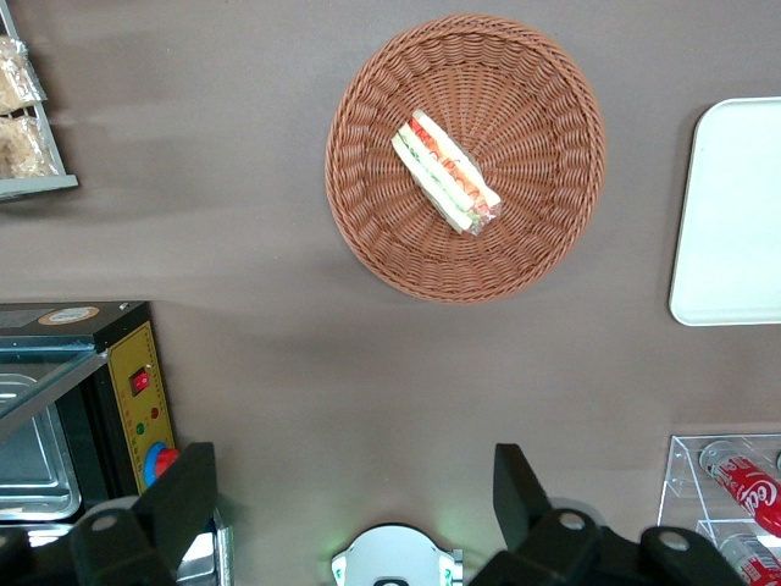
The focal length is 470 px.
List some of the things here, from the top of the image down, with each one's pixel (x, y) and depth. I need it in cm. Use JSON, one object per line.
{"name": "brown wicker basket", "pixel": [532, 122], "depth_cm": 52.1}
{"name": "wrapped sandwich", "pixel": [436, 162], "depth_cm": 47.3}
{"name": "gray display rack", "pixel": [16, 187], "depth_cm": 49.9}
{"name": "white rectangular tray", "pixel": [727, 270], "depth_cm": 58.1}
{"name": "black toaster oven", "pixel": [86, 421], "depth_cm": 51.5}
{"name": "metal baking tray", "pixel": [38, 482], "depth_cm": 57.7}
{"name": "red soda bottle", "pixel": [755, 491], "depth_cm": 58.4}
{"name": "metal baking tray", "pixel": [208, 560], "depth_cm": 68.0}

